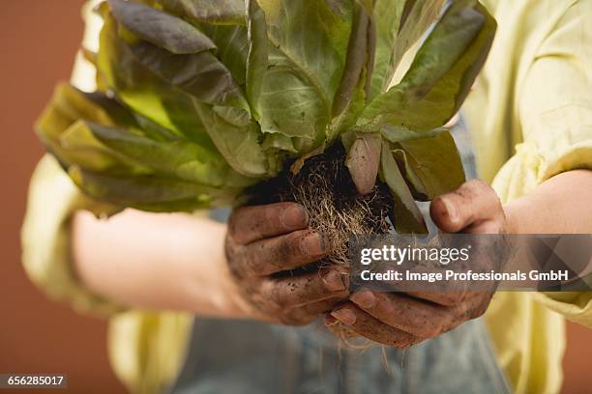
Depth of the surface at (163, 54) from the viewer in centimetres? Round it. 58 cm
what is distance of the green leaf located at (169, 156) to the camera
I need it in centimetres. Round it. 63 cm
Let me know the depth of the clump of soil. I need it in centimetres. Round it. 62 cm
